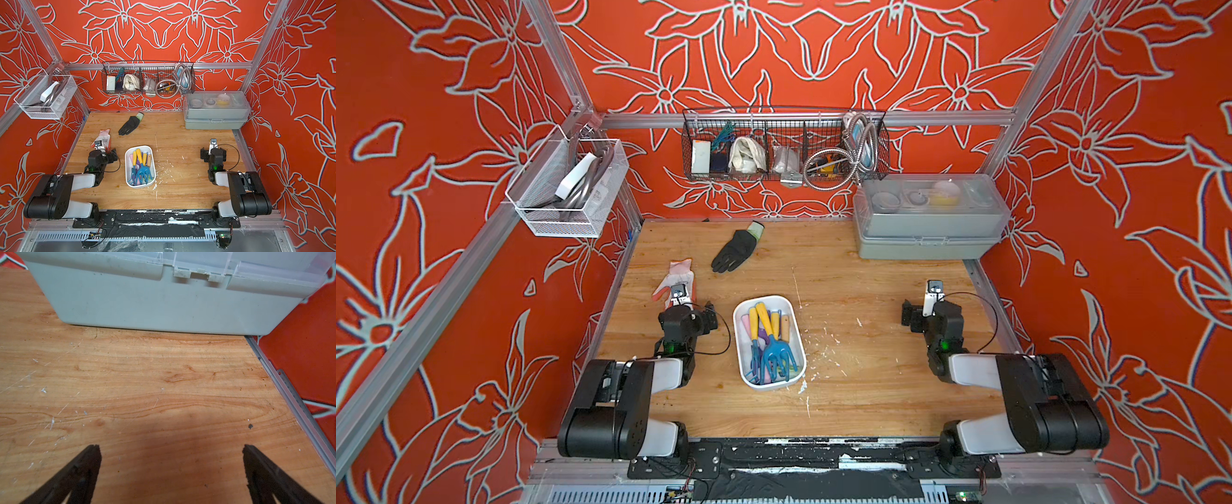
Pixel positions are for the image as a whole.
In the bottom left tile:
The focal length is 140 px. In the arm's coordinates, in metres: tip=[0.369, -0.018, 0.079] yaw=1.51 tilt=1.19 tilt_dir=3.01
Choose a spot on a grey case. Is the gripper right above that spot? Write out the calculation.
Grey case: at (162, 302)
Where the gripper would land: (164, 472)
Error right in the picture ≈ -0.022 m
Error up in the picture ≈ 0.190 m
Picture right, in the arm's axes = (cos(yaw), sin(yaw)) = (cos(1.51), sin(1.51)) = (0.061, 0.998)
Picture up, in the arm's axes = (-sin(yaw), cos(yaw)) = (-0.998, 0.061)
Move = error right × picture right + error up × picture up = -0.022 × (0.061, 0.998) + 0.190 × (-0.998, 0.061) = (-0.191, -0.010) m
New position = tip + move = (0.369, -0.018) + (-0.191, -0.010) = (0.178, -0.028) m
Length of the move = √((-0.191)² + (-0.010)²) = 0.191 m
Lined up (within 0.02 m)? 0.191 ≥ 0.02, so no
